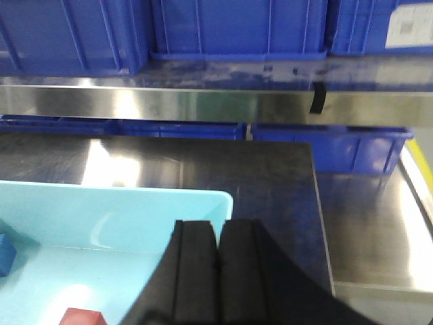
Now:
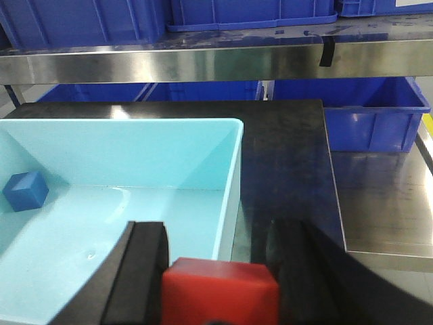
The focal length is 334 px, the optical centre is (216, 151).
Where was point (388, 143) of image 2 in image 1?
[371, 166]
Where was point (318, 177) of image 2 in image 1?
[308, 243]
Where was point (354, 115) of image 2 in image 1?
[339, 138]
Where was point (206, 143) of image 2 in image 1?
[191, 214]
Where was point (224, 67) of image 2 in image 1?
[211, 108]
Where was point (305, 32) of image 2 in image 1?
[294, 69]
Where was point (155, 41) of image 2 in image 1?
[137, 72]
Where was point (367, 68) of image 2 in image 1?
[358, 116]
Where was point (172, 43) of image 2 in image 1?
[155, 80]
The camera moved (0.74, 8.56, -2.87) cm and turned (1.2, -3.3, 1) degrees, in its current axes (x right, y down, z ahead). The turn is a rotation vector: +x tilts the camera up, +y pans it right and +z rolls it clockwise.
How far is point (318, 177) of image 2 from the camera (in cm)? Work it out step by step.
Match in image 1: (308, 243)
Lens distortion: small
Without the rotation = (308, 243) rotated by (-1.2, 3.3, -1) degrees = (331, 250)
Shift in y = 250 − 177 = 73 px
Pixels from centre = 250 − 151 = 99 px
Depth = (focal length × move down − pixels from centre × move ahead) ÷ shift = (334 × 8.56 − 99 × (-2.87)) ÷ 73 = (2859.04 − (-284.13)) ÷ 73 = 3143.17 ÷ 73 = 43.1 cm
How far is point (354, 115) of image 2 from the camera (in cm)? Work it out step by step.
Match in image 1: (339, 138)
Lens distortion: small
Without the rotation = (339, 138) rotated by (-1.2, 3.3, -1) degrees = (361, 142)
Shift in y = 142 − 115 = 27 px
Pixels from centre = 142 − 151 = -9 px
Depth = (focal length × move down − pixels from centre × move ahead) ÷ shift = (334 × 8.56 − (-9) × (-2.87)) ÷ 27 = (2859.04 − 25.83) ÷ 27 = 2833.21 ÷ 27 = 104.9 cm
